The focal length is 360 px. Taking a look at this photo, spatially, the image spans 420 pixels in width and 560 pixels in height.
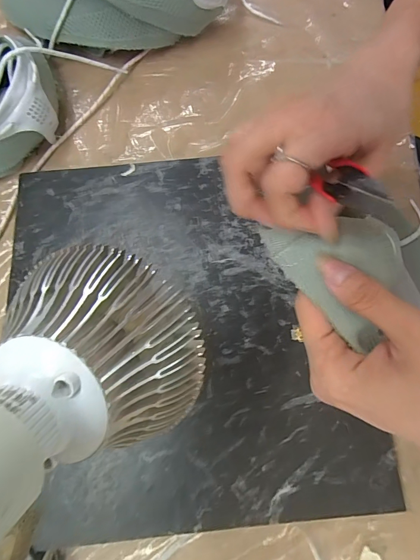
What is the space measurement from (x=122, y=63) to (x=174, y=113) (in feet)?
0.299

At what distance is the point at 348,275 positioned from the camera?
0.189 metres

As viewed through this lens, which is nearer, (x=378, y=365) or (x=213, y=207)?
(x=378, y=365)

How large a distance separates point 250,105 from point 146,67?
0.447 feet

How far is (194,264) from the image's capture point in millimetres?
330

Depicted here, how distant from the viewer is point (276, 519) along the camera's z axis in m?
0.294

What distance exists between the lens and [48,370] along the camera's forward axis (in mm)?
126

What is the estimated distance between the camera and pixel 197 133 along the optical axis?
37.5cm

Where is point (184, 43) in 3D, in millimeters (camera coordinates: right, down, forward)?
(-31, -289, 398)

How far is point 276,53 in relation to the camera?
38.7 centimetres

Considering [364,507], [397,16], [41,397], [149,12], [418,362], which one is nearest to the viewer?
[41,397]

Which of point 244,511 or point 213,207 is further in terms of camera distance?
point 213,207

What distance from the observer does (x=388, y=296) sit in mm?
180

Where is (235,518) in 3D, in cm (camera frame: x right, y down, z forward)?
(2.0, 16.9, 29.5)

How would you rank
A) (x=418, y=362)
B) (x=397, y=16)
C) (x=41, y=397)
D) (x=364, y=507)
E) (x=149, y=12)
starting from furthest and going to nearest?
(x=149, y=12) → (x=364, y=507) → (x=397, y=16) → (x=418, y=362) → (x=41, y=397)

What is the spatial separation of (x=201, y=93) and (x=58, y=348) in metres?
0.353

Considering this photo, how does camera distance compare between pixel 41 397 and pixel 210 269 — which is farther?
pixel 210 269

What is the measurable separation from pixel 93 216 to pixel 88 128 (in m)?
0.122

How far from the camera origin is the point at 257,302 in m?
0.321

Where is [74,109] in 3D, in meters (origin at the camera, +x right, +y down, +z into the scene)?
(-0.155, -0.197, 0.392)

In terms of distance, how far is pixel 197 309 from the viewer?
32.3 cm

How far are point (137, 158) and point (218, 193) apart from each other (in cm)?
10.3

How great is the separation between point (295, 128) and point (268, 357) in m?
0.200
